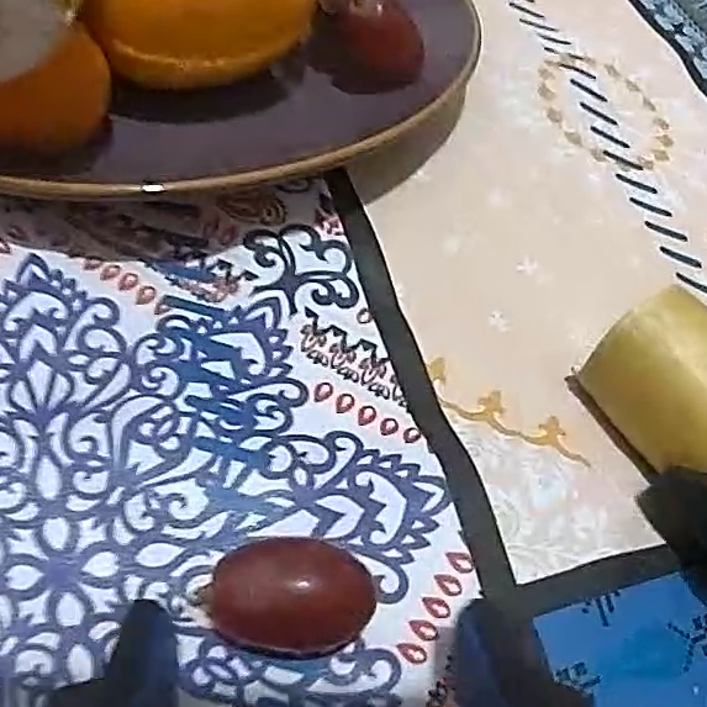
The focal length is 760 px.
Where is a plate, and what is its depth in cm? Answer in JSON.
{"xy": [417, 89], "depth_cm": 18.6}
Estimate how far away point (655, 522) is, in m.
0.153
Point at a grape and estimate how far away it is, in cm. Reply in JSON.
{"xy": [294, 579], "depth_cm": 12.3}
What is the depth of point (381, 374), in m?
0.162
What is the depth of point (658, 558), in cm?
15.0
